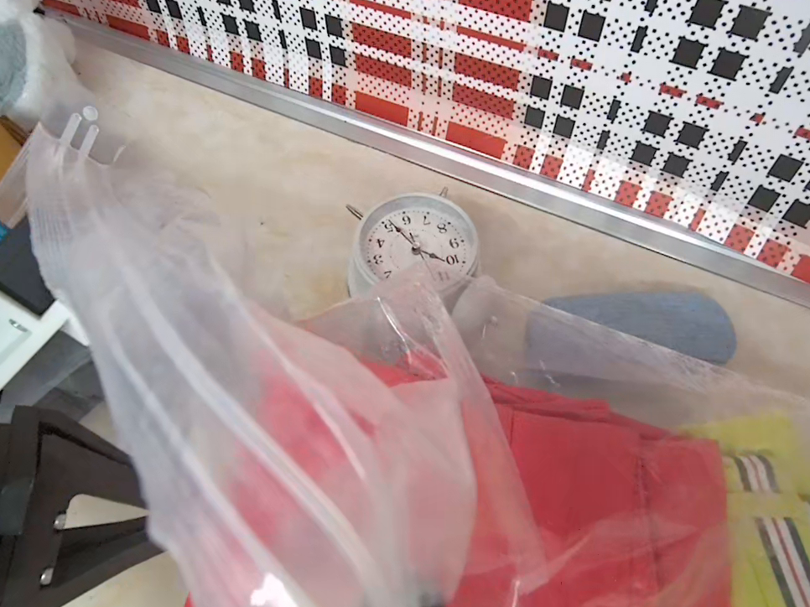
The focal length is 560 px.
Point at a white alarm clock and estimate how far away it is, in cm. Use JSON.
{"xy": [416, 230], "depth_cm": 48.2}
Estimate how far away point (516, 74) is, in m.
0.53
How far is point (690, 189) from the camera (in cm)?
53.0
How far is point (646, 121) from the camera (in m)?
0.50
